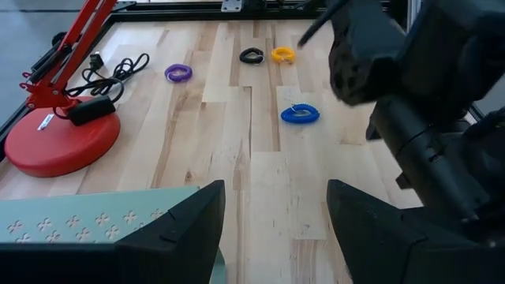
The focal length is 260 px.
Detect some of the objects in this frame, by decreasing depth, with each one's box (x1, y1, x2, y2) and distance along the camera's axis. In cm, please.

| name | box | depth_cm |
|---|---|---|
| yellow spiral wristband | [271, 47, 295, 63] | 54.0 |
| black spiral wristband | [239, 47, 264, 64] | 52.5 |
| black power cable | [65, 53, 150, 103] | 50.2 |
| purple spiral wristband | [165, 64, 193, 82] | 49.3 |
| blue spiral wristband | [281, 104, 320, 124] | 41.9 |
| red desk lamp | [5, 0, 120, 177] | 36.4 |
| light green perforated box | [0, 187, 226, 283] | 14.7 |

